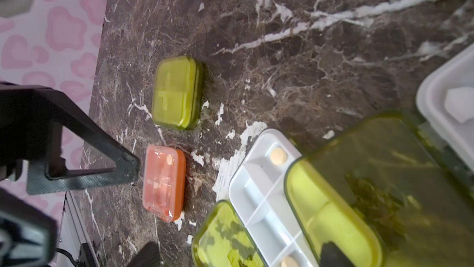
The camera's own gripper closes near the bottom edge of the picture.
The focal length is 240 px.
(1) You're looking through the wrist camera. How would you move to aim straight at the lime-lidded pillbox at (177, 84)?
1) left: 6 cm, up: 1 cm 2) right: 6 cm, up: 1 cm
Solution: 1)
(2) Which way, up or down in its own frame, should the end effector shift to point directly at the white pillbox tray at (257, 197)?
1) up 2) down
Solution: 2)
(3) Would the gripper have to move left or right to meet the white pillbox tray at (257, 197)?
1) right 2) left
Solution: 1)
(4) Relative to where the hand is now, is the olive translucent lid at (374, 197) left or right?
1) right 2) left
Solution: 1)
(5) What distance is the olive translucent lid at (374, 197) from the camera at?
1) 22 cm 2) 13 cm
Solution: 2)
